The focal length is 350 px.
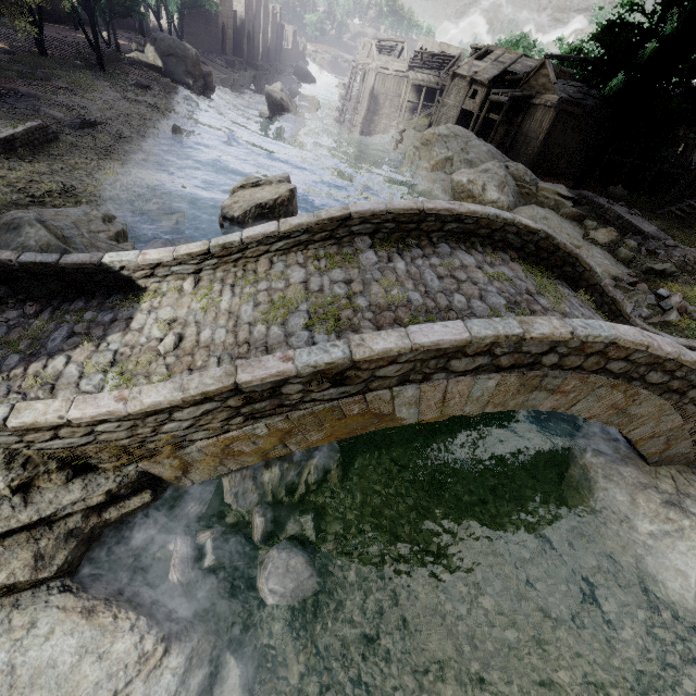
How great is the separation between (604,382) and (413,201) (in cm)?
464

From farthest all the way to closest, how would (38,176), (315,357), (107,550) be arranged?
(38,176)
(107,550)
(315,357)

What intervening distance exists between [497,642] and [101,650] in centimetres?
614

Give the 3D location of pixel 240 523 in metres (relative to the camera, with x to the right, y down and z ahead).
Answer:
(-1.95, 3.19, 6.32)

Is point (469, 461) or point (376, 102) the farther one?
point (376, 102)

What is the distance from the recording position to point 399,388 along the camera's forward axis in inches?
187

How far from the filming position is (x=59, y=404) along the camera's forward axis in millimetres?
4379

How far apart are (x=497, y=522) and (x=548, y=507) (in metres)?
1.53

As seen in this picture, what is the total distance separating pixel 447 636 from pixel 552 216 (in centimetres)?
2078

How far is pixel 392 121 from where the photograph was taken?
53.4 m

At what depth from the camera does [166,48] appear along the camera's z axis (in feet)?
107

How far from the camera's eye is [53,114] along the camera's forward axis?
15.8m

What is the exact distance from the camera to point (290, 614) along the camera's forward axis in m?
5.69

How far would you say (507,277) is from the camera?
22.4 ft

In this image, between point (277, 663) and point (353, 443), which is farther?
point (353, 443)

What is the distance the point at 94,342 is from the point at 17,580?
3.53 metres

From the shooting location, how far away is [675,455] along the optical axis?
7832 millimetres

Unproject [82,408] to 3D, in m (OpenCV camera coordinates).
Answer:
(-3.30, 0.75, 4.32)

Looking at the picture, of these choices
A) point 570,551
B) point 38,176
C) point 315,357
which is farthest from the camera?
point 38,176

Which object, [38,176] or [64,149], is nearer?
[38,176]

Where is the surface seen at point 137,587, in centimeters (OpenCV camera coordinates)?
(-297, 338, 491)

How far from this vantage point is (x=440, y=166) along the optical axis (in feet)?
98.4

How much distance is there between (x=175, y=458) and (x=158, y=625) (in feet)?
6.72
